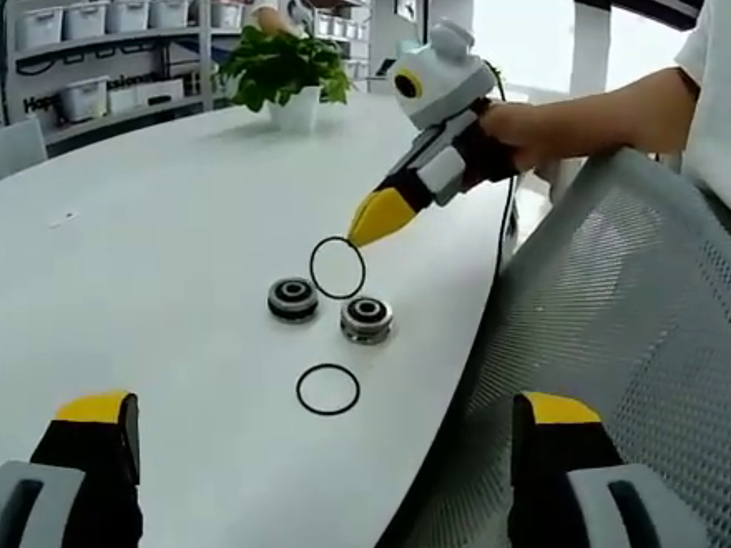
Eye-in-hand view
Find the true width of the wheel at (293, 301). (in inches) 1.6 inches.
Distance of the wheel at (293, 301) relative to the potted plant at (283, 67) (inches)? 29.1 inches.
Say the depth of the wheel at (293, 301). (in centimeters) 28.4 centimeters.
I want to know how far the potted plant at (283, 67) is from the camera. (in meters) 0.824 meters.
